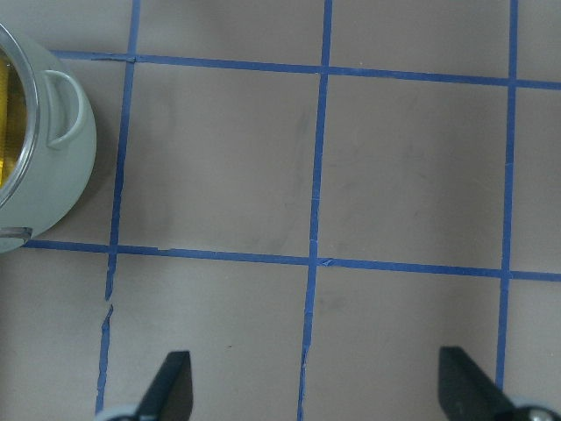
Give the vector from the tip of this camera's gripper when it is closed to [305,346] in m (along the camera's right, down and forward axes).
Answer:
(0.017, 0.105, 0.331)

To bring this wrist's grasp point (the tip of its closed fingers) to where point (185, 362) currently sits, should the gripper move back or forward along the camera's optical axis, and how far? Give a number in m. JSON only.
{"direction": "back", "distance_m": 0.023}

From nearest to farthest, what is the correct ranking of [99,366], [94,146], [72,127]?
[72,127]
[94,146]
[99,366]

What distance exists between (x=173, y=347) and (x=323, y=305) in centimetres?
18.8

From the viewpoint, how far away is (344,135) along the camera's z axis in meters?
0.501

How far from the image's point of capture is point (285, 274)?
0.495m

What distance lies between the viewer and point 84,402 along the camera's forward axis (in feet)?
1.602

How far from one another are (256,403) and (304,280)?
0.522 ft

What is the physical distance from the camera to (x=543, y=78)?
50.4cm

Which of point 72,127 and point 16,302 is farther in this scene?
point 16,302

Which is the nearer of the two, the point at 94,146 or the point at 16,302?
the point at 94,146

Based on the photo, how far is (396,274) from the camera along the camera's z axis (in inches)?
19.49

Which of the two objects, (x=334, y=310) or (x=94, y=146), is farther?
(x=334, y=310)

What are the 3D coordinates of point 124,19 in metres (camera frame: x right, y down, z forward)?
(-0.196, -0.240, 0.505)

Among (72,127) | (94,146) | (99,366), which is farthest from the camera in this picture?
(99,366)

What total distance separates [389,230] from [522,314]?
0.629ft

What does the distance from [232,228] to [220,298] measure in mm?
86

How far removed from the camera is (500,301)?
0.494m

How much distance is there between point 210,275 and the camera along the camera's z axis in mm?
495

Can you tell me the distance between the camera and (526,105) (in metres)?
0.502

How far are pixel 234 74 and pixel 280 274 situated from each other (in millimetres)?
253

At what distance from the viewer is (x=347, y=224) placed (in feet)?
1.632

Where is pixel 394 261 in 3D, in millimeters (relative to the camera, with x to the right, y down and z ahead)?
(137, 61, 496)

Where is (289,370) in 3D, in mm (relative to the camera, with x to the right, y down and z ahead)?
(10, 191, 490)

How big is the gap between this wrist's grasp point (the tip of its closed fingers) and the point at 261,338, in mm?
347

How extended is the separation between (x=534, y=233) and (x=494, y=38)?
0.812ft

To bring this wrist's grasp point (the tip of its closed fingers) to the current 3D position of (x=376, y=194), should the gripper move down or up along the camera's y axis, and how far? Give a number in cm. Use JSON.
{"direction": "up", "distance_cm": 7.9}
